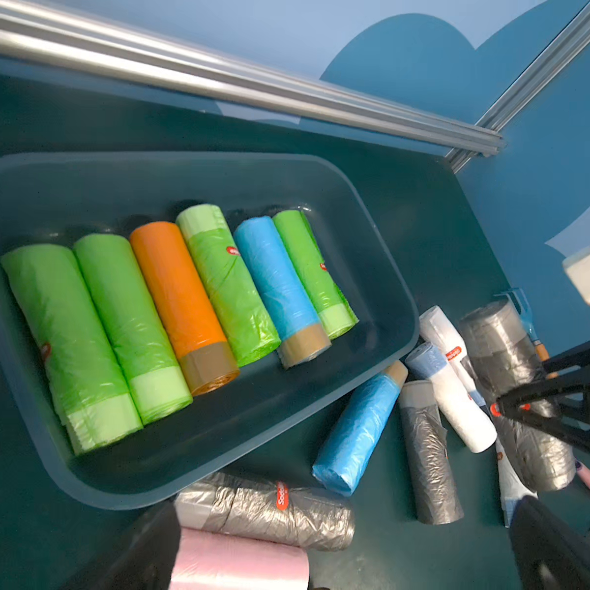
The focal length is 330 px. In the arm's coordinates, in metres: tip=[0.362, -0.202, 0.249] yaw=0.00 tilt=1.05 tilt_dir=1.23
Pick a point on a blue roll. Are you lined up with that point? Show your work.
Blue roll: pixel (343, 457)
Where the gripper would land, going straight down: (210, 504)
Gap right in the image ≈ 0.115 m
Gap up in the image ≈ 0.036 m
Image right, in the arm's axes = (cos(yaw), sin(yaw)) = (cos(0.00), sin(0.00)) = (1.000, 0.000)
Image up, in the arm's axes = (-sin(yaw), cos(yaw)) = (0.000, 1.000)
Move = gap right * image right + gap up * image up = 0.115 * (1.000, 0.000) + 0.036 * (0.000, 1.000) = (0.115, 0.036) m
Goal = tip + move = (0.362, -0.202) + (0.115, 0.036) = (0.477, -0.166) m
Length of the move = sqrt(0.115^2 + 0.036^2) = 0.121 m
Lined up (within 0.02 m)? 0.121 >= 0.02, so no
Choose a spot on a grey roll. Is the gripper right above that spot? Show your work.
Grey roll: pixel (425, 433)
Where the gripper would land, going straight down: (210, 504)
Gap right in the image ≈ 0.224 m
Gap up in the image ≈ 0.066 m
Image right, in the arm's axes = (cos(yaw), sin(yaw)) = (cos(0.00), sin(0.00)) = (1.000, 0.000)
Image up, in the arm's axes = (-sin(yaw), cos(yaw)) = (0.000, 1.000)
Move = gap right * image right + gap up * image up = 0.224 * (1.000, 0.000) + 0.066 * (0.000, 1.000) = (0.224, 0.066) m
Goal = tip + move = (0.362, -0.202) + (0.224, 0.066) = (0.586, -0.136) m
Length of the move = sqrt(0.224^2 + 0.066^2) = 0.234 m
Lined up (within 0.02 m)? 0.234 >= 0.02, so no
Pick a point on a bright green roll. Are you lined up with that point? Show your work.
Bright green roll: pixel (291, 222)
Where the gripper would land, going straight down: (210, 504)
Gap right in the image ≈ 0.036 m
Gap up in the image ≈ 0.256 m
Image right, in the arm's axes = (cos(yaw), sin(yaw)) = (cos(0.00), sin(0.00)) = (1.000, 0.000)
Image up, in the arm's axes = (-sin(yaw), cos(yaw)) = (0.000, 1.000)
Move = gap right * image right + gap up * image up = 0.036 * (1.000, 0.000) + 0.256 * (0.000, 1.000) = (0.036, 0.256) m
Goal = tip + move = (0.362, -0.202) + (0.036, 0.256) = (0.398, 0.054) m
Length of the move = sqrt(0.036^2 + 0.256^2) = 0.259 m
Lined up (within 0.02 m)? 0.259 >= 0.02, so no
